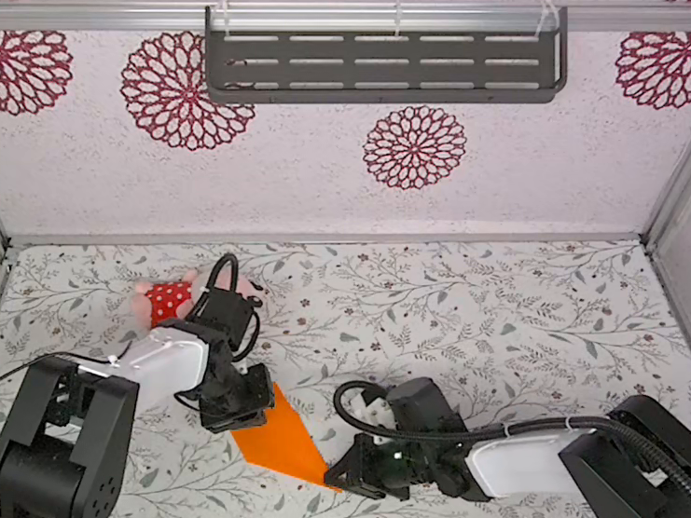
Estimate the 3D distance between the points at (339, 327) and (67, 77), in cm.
56.5
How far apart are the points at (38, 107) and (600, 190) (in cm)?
95.0
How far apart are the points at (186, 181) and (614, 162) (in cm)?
72.3
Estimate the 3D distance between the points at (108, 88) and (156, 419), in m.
0.504
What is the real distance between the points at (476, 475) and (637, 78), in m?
0.700
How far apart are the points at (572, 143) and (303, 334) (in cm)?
54.2
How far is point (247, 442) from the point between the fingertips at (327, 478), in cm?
12.5
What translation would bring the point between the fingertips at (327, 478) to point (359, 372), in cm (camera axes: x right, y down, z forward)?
5.4, -13.4, 11.9
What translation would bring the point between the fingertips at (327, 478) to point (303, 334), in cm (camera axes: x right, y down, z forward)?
-3.1, -18.9, 16.2
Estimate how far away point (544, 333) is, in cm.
111.0
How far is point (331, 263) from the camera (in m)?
1.213
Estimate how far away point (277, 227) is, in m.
1.270
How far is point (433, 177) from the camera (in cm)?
119.8
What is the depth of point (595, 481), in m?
0.526
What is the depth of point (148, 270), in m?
1.197
